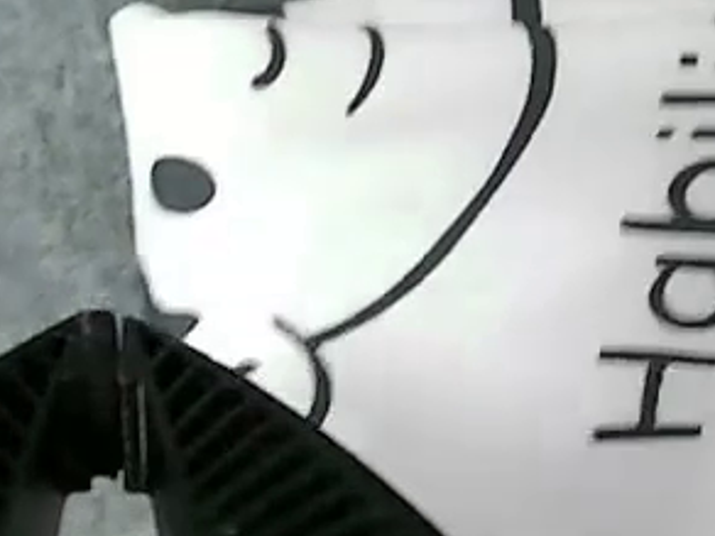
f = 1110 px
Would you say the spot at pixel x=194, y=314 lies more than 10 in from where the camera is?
No
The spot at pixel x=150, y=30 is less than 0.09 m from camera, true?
No
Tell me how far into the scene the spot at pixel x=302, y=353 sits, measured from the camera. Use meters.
About 0.18 m.
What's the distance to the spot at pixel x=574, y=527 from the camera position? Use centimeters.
The camera is 19 cm from the spot at pixel x=574, y=527.
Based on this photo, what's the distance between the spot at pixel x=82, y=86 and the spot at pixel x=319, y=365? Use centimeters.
That's roughly 6 cm.
